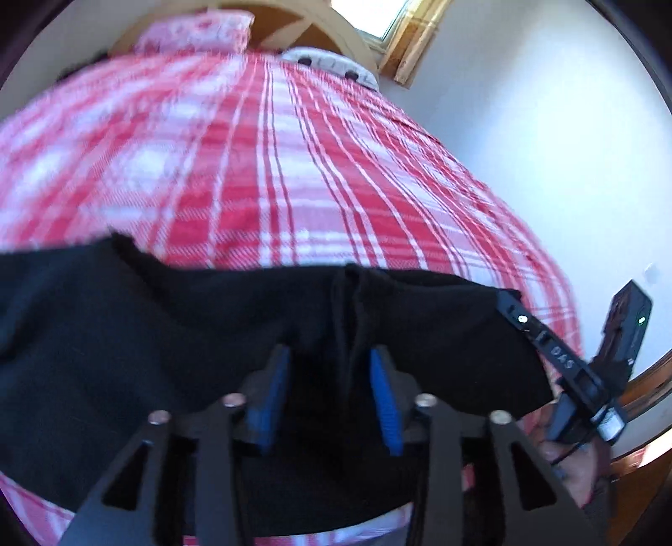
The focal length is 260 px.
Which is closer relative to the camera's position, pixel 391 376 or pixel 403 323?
pixel 391 376

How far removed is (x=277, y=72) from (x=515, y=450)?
1.011 m

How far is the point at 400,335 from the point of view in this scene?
0.147 metres

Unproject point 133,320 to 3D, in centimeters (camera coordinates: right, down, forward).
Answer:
(-9.4, 1.6, 9.7)

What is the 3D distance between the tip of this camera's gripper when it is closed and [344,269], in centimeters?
4.9

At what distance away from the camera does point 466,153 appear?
1574 millimetres

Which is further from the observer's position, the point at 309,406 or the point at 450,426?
the point at 309,406

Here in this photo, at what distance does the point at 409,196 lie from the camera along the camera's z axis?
28.2cm

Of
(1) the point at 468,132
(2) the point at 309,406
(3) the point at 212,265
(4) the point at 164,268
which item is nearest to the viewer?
(2) the point at 309,406

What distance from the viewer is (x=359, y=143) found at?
0.398 metres

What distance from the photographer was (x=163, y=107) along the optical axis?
0.260m

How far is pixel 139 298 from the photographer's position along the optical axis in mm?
105

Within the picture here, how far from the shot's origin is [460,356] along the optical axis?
0.516 ft

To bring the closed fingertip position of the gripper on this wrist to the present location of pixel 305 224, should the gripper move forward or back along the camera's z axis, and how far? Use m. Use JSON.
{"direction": "forward", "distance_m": 0.060}

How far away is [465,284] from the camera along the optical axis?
18.3 centimetres

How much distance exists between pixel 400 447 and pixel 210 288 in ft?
0.390

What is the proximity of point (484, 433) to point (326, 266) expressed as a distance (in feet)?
0.388

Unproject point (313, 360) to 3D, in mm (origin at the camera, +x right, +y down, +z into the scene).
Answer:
(-8, 37, 127)

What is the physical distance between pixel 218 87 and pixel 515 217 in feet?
2.687

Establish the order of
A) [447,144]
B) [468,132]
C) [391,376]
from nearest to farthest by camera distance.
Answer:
[391,376] → [468,132] → [447,144]

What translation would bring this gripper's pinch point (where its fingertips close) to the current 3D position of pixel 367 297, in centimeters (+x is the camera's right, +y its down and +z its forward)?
(2.2, -2.9, 1.2)

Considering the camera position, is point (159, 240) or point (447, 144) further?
point (447, 144)

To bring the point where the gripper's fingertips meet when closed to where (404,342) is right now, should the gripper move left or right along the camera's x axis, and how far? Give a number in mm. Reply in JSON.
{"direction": "right", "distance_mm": 45}

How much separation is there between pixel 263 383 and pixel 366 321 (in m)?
0.065

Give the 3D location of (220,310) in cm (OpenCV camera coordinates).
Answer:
(-5.6, 1.2, 12.6)

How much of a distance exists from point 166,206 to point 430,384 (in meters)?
0.235

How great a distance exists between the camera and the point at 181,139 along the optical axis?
232mm
